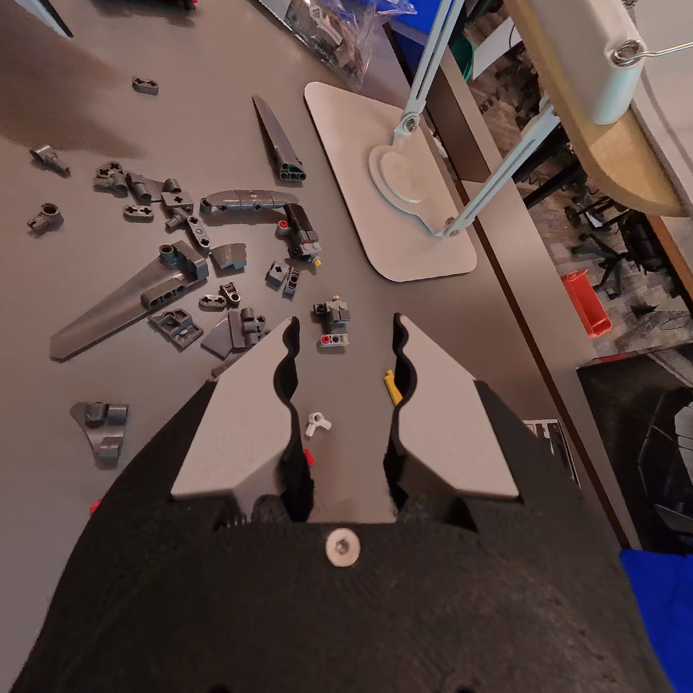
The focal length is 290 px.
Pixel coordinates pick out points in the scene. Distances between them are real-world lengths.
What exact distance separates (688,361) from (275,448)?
0.45 m

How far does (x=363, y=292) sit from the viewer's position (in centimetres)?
25.0

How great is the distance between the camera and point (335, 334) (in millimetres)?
213

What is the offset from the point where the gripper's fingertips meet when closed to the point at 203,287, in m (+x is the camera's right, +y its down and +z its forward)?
(-0.092, -0.023, 0.033)

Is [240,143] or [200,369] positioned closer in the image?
[200,369]

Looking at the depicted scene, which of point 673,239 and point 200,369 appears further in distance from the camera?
point 673,239

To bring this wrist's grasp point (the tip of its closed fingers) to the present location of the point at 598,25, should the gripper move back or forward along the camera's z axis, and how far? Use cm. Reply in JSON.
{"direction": "back", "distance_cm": 2.0}

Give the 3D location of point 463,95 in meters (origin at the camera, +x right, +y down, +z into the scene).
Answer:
(0.196, -0.419, 0.486)

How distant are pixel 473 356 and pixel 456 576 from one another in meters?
0.28

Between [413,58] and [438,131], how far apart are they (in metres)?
0.13

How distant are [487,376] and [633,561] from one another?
0.24 meters

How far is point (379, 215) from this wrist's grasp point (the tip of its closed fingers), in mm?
178

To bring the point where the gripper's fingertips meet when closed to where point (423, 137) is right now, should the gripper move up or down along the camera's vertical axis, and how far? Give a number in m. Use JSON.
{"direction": "up", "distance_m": 0.252}

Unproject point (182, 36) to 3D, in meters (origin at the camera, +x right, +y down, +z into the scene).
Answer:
(-0.133, -0.251, 0.235)

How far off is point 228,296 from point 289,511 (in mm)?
136

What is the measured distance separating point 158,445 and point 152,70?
0.28 meters

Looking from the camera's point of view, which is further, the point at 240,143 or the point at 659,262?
the point at 659,262

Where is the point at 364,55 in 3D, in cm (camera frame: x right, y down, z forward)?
(2.1, -33.2, 33.1)

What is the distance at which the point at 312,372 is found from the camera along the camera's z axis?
0.674 ft

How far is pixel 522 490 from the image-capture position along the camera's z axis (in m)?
0.06

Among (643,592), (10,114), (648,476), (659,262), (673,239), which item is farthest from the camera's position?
(659,262)

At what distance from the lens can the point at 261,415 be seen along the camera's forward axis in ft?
0.26

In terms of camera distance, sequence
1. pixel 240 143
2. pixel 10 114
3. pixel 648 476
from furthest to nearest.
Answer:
1. pixel 648 476
2. pixel 240 143
3. pixel 10 114

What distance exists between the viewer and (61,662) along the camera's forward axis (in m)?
0.04

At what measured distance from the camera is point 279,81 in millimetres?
276

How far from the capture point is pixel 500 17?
3188 millimetres

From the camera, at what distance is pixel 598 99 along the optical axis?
14.1 centimetres
